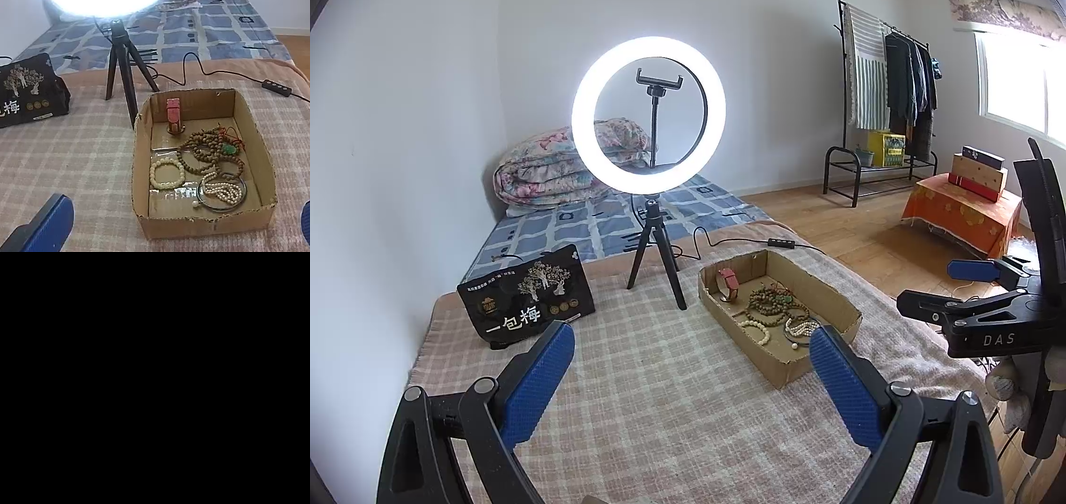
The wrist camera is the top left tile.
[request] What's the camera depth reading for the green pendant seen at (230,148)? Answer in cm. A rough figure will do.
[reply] From the lens, the green pendant seen at (230,148) is about 43 centimetres away.
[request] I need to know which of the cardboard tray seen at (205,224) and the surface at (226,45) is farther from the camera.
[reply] Comparing how far the cardboard tray seen at (205,224) and the surface at (226,45) are from the camera, the farther is the surface at (226,45).
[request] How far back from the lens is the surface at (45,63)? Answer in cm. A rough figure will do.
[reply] The camera is separated from the surface at (45,63) by 52 centimetres.
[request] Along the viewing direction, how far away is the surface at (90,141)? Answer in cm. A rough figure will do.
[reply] From where the picture was taken, the surface at (90,141) is about 51 centimetres away.
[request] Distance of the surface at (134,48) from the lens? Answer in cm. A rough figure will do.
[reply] As far as I can tell, the surface at (134,48) is 52 centimetres from the camera.
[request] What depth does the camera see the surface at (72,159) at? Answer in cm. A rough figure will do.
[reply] From the lens, the surface at (72,159) is about 47 centimetres away.
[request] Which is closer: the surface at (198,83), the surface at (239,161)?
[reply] Looking at the surface at (198,83) and the surface at (239,161), what sits nearer the lens is the surface at (239,161).
